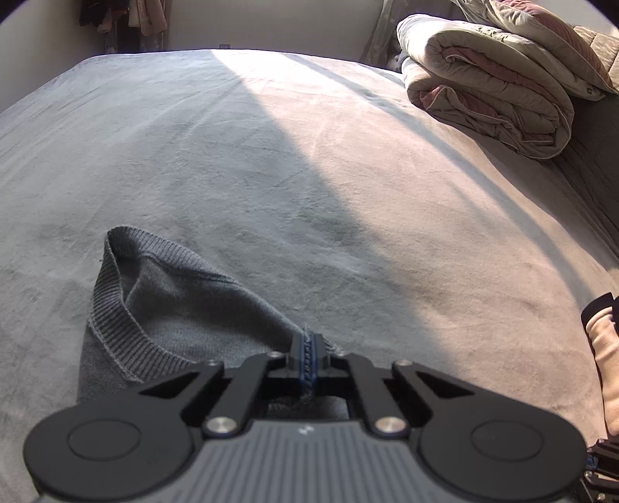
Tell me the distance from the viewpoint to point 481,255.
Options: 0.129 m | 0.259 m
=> 0.259 m
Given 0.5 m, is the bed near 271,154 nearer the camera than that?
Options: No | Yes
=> Yes
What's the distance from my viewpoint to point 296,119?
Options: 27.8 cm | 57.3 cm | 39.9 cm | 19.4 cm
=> 39.9 cm
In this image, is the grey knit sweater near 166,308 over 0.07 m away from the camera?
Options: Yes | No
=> Yes
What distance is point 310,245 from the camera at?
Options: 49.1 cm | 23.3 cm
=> 23.3 cm
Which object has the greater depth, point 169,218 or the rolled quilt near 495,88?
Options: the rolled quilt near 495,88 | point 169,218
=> the rolled quilt near 495,88
